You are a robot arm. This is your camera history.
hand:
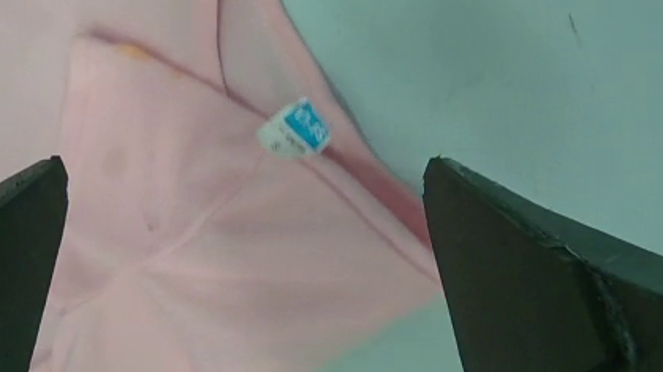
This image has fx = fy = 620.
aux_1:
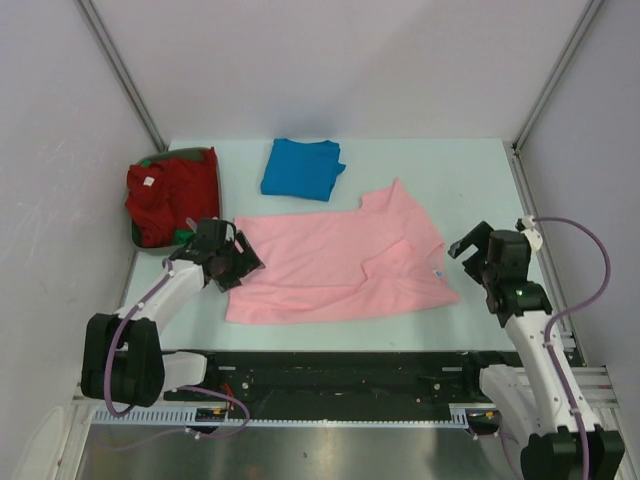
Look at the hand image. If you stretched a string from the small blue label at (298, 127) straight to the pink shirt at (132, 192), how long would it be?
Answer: I'd say 106 mm.
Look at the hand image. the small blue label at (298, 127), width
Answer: Somewhere near 29 mm.
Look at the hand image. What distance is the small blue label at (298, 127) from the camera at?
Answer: I'd say 278 mm.
